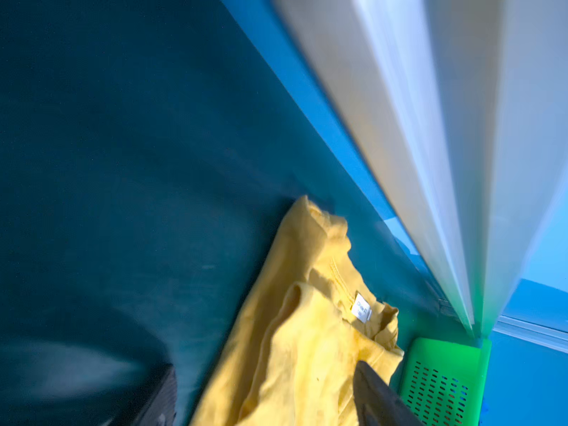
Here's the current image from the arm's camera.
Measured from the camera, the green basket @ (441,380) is 372 mm away.
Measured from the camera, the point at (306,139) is 140 mm away.
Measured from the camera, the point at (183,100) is 83 mm away.
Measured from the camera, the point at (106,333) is 72 mm away.
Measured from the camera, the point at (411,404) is 382 mm away.
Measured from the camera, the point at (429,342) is 402 mm away.
